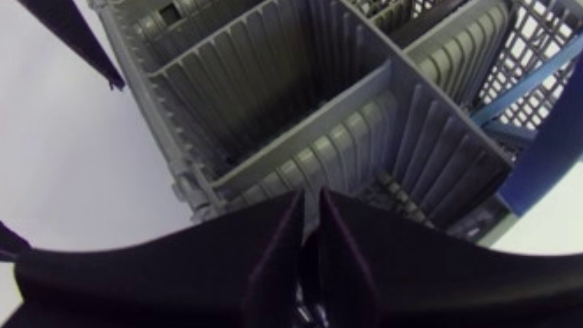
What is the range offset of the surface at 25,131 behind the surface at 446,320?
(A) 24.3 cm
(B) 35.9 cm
A
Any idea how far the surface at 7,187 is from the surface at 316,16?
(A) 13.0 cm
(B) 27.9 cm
B
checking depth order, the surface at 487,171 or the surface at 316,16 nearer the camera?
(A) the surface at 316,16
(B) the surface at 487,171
B
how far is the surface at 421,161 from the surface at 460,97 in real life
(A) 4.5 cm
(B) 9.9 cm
A
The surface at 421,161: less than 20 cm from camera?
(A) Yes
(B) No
A
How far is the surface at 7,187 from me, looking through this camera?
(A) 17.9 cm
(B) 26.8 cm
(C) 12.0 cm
B
